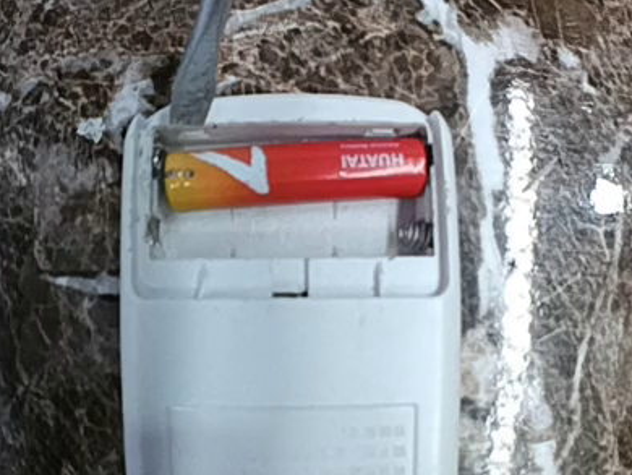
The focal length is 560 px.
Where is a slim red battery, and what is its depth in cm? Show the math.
Pixel: (329, 171)
Endpoints: (164, 181), (426, 166)
Size in pixels = √((426 - 164)² + (181 - 166)²) = 262 px
Physical size ≈ 4.3 cm
Depth = focal length × physical size / size in pixels = 560 × 4.3 / 262 = 9.2 cm
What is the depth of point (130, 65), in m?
0.10
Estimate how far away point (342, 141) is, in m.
0.09
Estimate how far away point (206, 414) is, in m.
0.08
